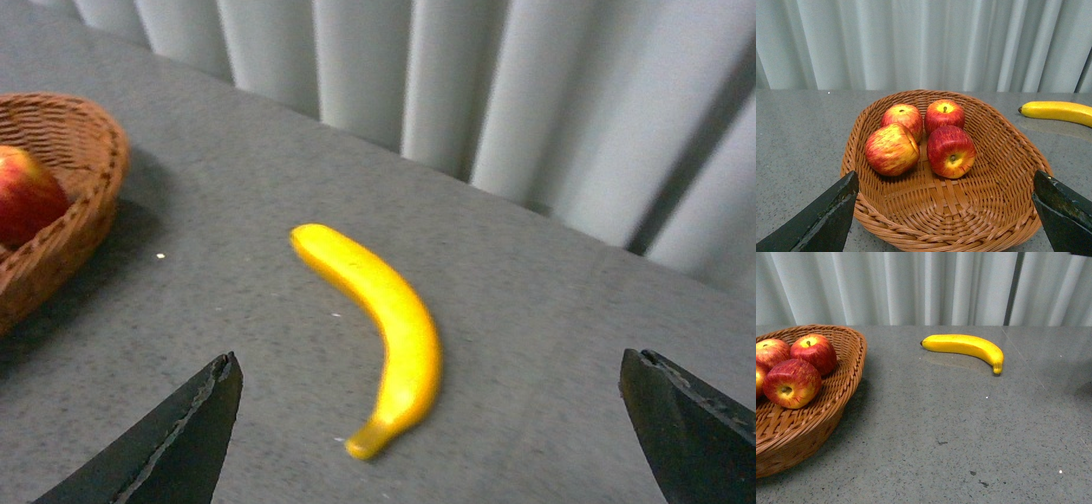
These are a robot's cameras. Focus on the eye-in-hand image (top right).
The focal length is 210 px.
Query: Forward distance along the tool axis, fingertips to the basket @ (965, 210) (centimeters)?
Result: 9
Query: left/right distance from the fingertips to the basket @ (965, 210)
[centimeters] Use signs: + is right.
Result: 4
